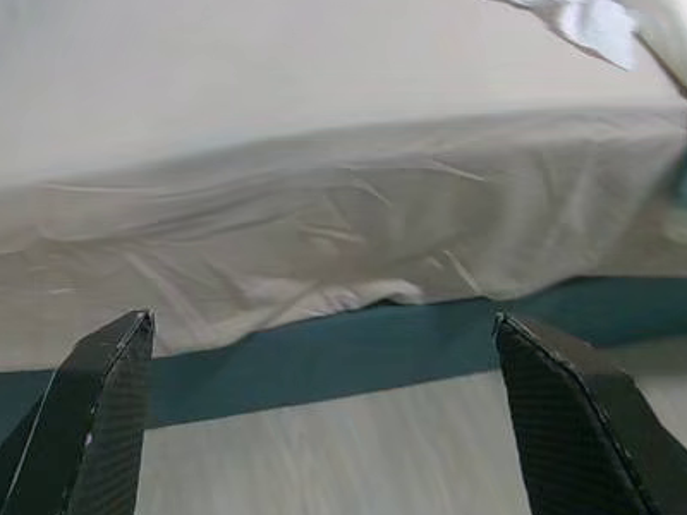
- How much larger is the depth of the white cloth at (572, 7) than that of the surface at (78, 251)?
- Around 6.7 inches deeper.
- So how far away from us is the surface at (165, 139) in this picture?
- The camera is 23.0 inches from the surface at (165, 139).
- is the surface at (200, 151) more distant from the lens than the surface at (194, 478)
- no
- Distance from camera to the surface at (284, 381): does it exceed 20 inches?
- yes
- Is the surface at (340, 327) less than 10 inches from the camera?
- no
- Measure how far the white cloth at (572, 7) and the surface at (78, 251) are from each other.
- Approximately 22.3 inches.
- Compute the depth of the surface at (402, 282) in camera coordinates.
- Depth: 31.2 inches.
